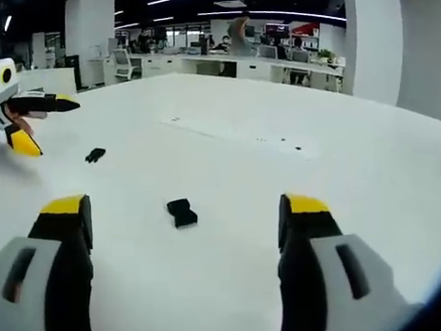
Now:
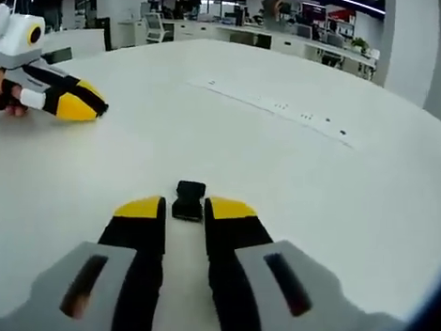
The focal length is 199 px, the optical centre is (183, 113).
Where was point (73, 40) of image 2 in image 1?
[45, 80]
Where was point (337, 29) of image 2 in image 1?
[302, 44]
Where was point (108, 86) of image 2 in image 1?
[85, 130]
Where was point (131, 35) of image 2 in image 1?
[101, 72]
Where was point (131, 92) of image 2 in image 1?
[107, 134]
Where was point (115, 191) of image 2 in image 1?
[105, 218]
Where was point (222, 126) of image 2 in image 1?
[188, 158]
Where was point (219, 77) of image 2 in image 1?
[184, 113]
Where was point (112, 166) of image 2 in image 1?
[99, 200]
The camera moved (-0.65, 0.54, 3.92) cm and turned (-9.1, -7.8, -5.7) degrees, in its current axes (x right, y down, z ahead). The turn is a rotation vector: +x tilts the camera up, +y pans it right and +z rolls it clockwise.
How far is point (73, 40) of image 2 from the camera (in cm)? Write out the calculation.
In image 1: (45, 80)
Lens distortion: too large to triangulate
Depth by eye ≈ 164.5 cm
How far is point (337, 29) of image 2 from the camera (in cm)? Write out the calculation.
In image 1: (302, 44)
Lens distortion: too large to triangulate
Depth by eye ≈ 259.9 cm
